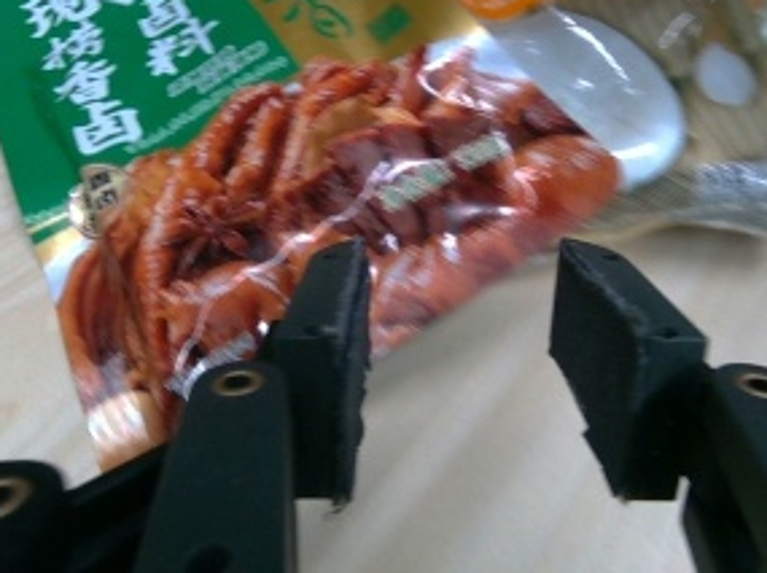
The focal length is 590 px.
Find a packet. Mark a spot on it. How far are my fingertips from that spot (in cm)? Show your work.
Where the fingertips would meet: at (461, 289), depth: about 11.4 cm
Packet: at (243, 119), depth: about 18.9 cm
Forward = object depth - fingertip depth = 18.9 - 11.4 = 7.5 cm
Right of the fingertips: about -6.4 cm
Down from the fingertips: about -5.0 cm
Straight-line distance = sqrt(forward^2 + right^2 + down^2) = sqrt(7.5^2 + (-6.4)^2 + (-5.0)^2) = 11.1 cm
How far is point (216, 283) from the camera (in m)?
0.16
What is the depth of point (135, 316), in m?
0.17
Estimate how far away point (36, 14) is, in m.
0.23
